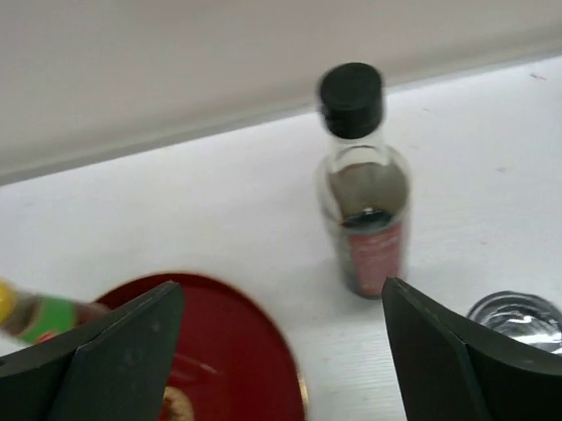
Figure out the distance from the fingertips to the dark-sauce bottle. (Unit: centimetres) Round it. Digits only.
=> 11
Figure out the distance from the fingertips to the shiny-topped shaker. (Unit: centimetres) Round it. Digits only.
=> 29
